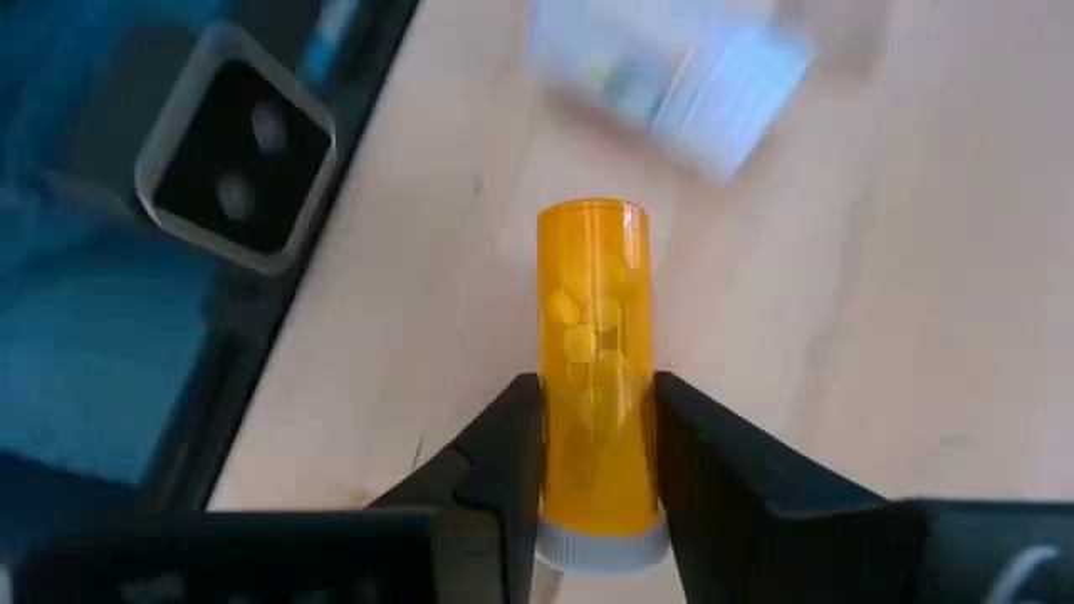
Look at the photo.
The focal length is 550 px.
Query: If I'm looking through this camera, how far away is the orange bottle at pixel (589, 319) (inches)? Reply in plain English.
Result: The distance from the camera to the orange bottle at pixel (589, 319) is 3.8 inches.
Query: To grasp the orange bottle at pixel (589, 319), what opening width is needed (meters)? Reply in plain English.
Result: To fit around the orange bottle at pixel (589, 319), the fingers should spread 0.020 meters.
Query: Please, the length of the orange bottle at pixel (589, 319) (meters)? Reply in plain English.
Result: The maximum extent of the orange bottle at pixel (589, 319) is roughly 0.065 meters.
